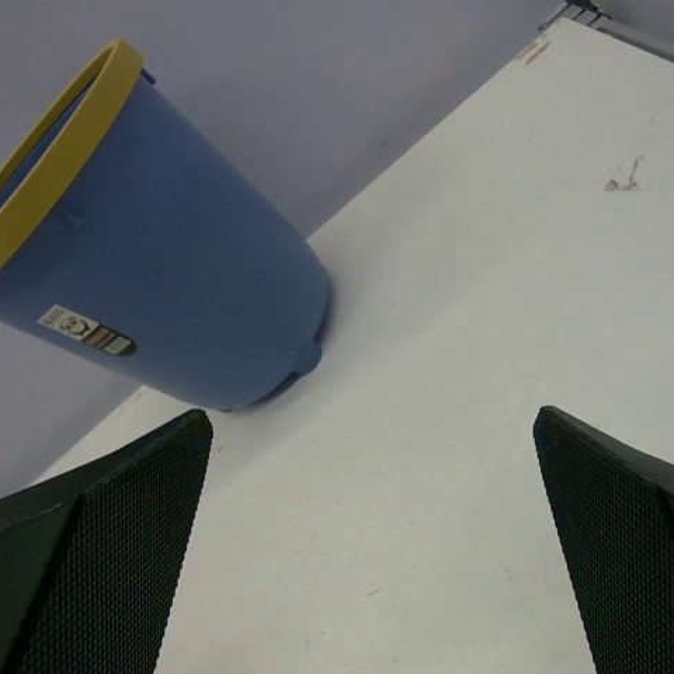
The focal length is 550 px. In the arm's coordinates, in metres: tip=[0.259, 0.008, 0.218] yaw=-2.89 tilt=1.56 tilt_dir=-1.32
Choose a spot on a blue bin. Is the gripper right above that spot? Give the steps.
Blue bin: at (118, 242)
Where the gripper would land: (627, 586)
Offset right in the picture ~ -0.215 m
Offset up in the picture ~ 0.215 m
Picture right, in the arm's axes = (cos(yaw), sin(yaw)) = (cos(-2.89), sin(-2.89)) = (-0.969, -0.249)
Picture up, in the arm's axes = (-sin(yaw), cos(yaw)) = (0.249, -0.969)
Move = offset right * picture right + offset up * picture up = -0.215 * (-0.969, -0.249) + 0.215 * (0.249, -0.969) = (0.262, -0.155) m
Goal = tip + move = (0.259, 0.008) + (0.262, -0.155) = (0.521, -0.147) m
Length of the move = sqrt(0.262**2 + (-0.155)**2) = 0.304 m
Lined up (within 0.02 m)? 0.304 >= 0.02, so no
